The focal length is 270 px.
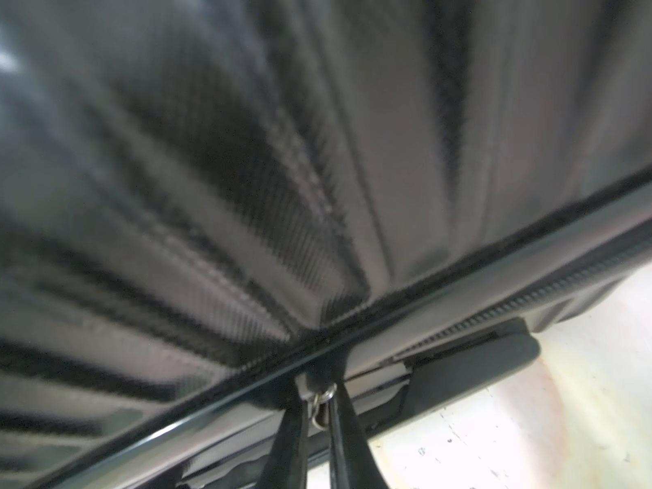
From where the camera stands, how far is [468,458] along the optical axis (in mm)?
151

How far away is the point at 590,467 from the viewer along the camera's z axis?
0.443 ft

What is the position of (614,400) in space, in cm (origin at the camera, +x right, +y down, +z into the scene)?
(14.2, 7.2, 14.3)

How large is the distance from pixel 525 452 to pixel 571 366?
4.9cm

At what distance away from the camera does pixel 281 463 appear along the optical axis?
0.06m

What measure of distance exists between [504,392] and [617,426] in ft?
0.15

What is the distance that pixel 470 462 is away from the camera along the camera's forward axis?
5.90 inches

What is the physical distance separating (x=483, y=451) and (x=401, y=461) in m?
0.04

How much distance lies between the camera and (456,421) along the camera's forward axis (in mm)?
160

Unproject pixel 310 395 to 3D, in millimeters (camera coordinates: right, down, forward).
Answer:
(-5, 44, 86)

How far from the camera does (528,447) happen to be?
0.476 ft

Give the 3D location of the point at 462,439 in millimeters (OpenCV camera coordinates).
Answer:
(75, 100, 156)

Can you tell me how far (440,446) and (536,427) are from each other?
4.9 centimetres

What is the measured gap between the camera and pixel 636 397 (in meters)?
0.14

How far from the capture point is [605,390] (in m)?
0.15

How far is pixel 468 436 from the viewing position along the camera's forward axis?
15.5cm
